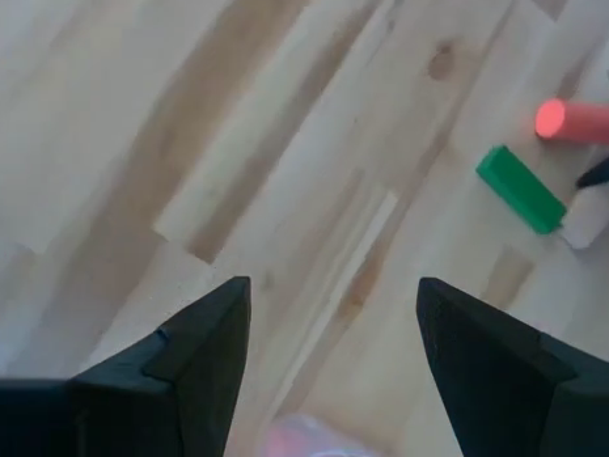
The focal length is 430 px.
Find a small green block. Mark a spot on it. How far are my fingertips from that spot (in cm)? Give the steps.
Where the fingertips would meet: at (342, 299), depth ≈ 11.0 cm
Small green block: at (504, 173), depth ≈ 32.1 cm
Forward = object depth - fingertip depth = 32.1 - 11.0 = 21.1 cm
Right of the fingertips ≈ 14.3 cm
Down from the fingertips ≈ -5.8 cm
Straight-line distance = √(forward² + right² + down²) = √(21.1² + 14.3² + (-5.8)²) = 26.1 cm
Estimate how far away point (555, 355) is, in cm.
6.7
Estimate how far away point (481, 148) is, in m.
0.33
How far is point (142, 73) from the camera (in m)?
0.27
